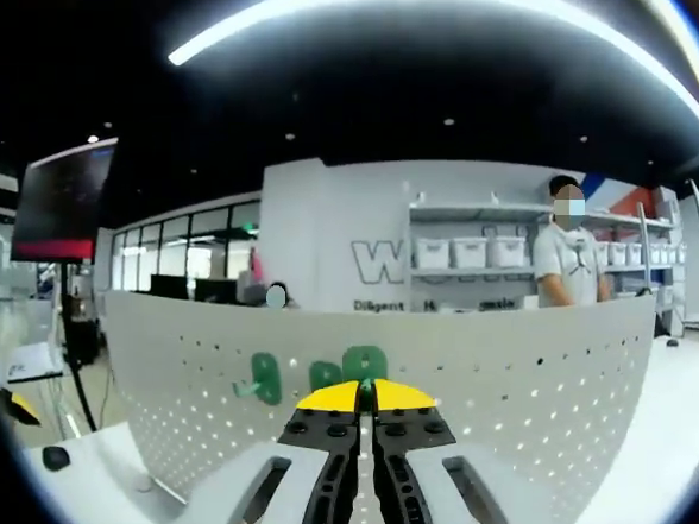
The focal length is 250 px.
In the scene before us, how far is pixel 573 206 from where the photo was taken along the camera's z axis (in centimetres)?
90.7

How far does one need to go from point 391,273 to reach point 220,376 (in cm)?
251.2

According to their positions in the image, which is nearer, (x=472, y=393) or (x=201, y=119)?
(x=472, y=393)

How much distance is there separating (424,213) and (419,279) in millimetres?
677

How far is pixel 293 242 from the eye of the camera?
9.091 ft

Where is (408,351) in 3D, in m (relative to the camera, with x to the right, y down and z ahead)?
(0.038, 0.058, 0.154)

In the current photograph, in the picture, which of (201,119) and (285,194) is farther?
(285,194)

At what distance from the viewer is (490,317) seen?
0.14 metres

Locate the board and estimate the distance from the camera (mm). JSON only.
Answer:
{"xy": [528, 374], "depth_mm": 132}

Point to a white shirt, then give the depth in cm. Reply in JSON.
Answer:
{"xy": [566, 267], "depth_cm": 91.6}

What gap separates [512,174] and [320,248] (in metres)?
2.46

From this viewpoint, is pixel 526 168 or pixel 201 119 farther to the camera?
pixel 526 168

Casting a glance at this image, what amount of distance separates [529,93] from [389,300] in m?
2.55

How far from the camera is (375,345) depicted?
0.16m

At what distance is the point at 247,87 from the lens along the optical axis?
5.654ft

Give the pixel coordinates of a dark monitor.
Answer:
[64,202]

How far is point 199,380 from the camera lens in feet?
0.63

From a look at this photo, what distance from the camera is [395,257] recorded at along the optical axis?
8.682ft

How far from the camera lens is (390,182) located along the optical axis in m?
2.74

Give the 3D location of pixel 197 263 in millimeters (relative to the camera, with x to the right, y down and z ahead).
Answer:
(-2642, 15, 3818)
